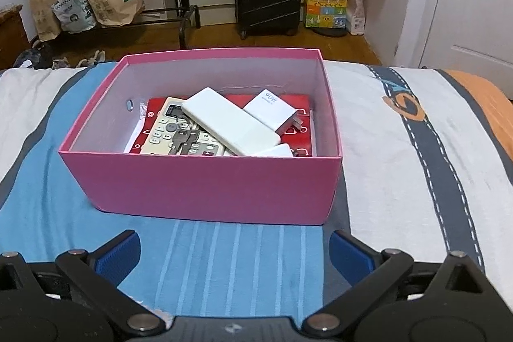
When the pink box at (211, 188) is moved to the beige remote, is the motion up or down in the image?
Up.
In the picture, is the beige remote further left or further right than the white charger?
Left.
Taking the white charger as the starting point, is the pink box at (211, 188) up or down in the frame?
Down.
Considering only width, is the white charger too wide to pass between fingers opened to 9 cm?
No.
